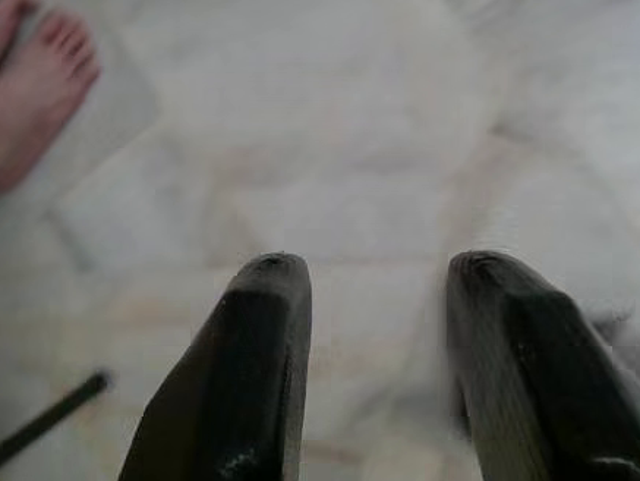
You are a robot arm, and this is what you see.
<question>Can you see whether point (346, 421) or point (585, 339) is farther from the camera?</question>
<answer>point (346, 421)</answer>
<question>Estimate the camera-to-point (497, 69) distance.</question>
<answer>24.2 in</answer>
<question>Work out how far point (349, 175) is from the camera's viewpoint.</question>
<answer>25.7 in</answer>
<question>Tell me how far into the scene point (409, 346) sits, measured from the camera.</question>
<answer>25.2 in</answer>
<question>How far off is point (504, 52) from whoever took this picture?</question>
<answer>24.1 in</answer>
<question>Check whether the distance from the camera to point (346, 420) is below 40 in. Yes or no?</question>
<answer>yes</answer>
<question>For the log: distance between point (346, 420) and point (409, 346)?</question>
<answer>4.3 in</answer>
